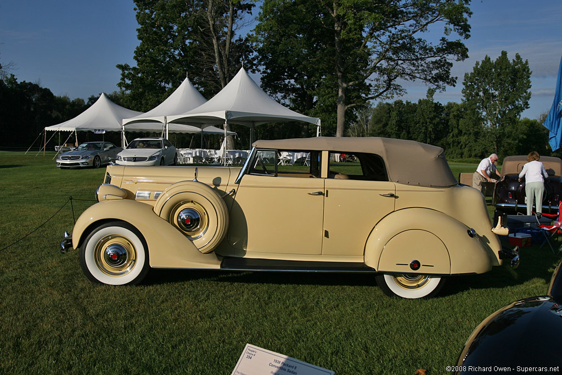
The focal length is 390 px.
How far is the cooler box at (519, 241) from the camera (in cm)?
641.0
